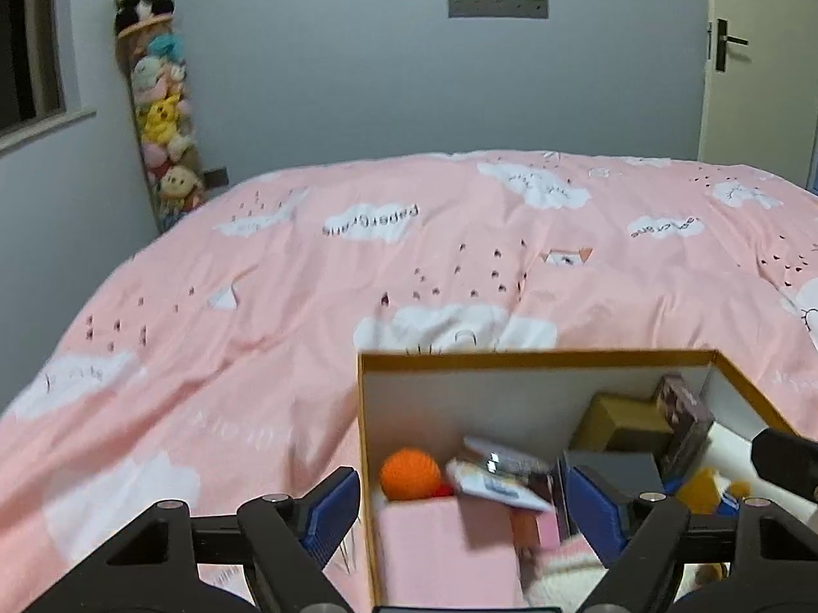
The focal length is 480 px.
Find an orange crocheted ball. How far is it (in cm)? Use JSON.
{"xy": [408, 476], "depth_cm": 32.0}
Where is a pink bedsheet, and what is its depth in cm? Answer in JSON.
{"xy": [199, 380], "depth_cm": 44.0}
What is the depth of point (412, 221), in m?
0.775
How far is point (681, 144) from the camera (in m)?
1.985
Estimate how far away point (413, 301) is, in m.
0.559
